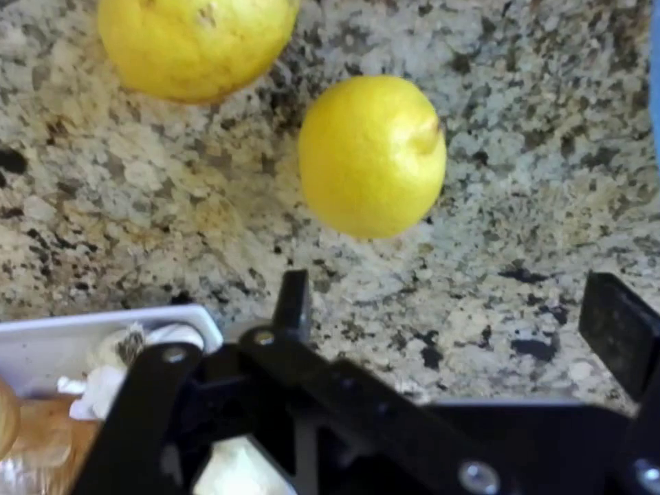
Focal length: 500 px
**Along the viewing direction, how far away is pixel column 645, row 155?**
Looks like 9.0 in.

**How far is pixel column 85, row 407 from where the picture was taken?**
12.8 in.

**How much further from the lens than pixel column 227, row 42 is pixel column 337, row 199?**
1.3 in, approximately.

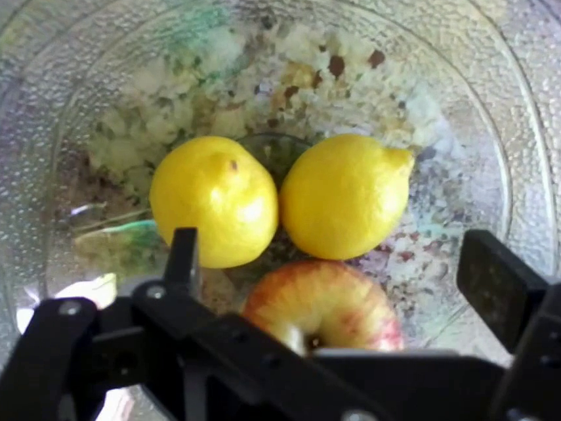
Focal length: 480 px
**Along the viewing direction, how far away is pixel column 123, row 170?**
Looks like 10.2 in.

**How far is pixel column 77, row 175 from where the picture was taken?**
10.2 in.

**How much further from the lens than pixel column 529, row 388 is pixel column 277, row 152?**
7.4 in, approximately.

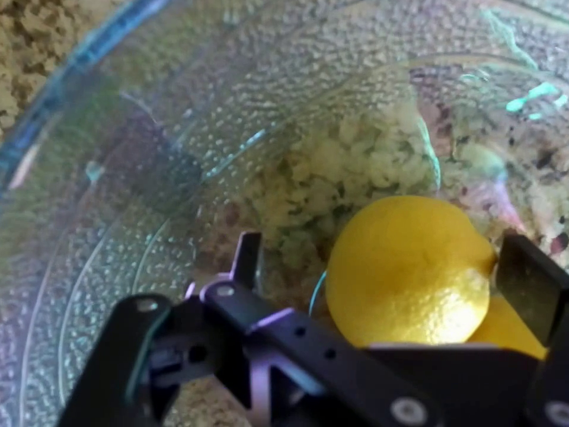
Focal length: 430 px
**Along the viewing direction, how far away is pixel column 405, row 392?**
Looks like 2.8 in.

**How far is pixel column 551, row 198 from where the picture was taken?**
8.0 in.

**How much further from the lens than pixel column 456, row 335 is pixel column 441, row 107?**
1.9 in, approximately.

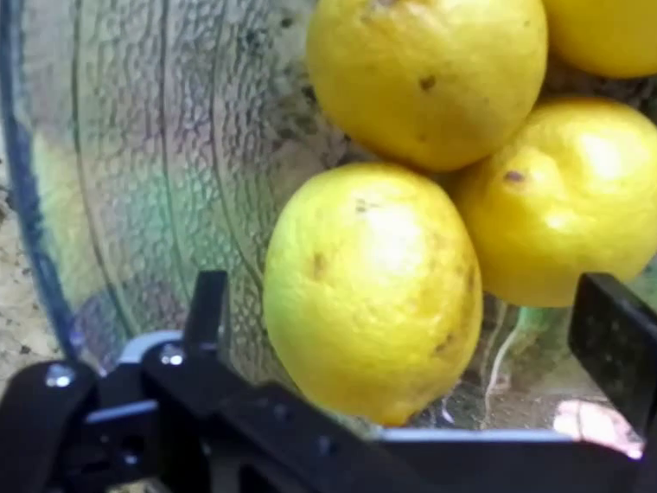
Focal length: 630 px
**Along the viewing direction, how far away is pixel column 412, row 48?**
Looks like 5.5 in.

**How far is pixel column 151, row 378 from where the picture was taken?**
4.2 in.

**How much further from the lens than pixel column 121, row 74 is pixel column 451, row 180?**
1.7 in, approximately.

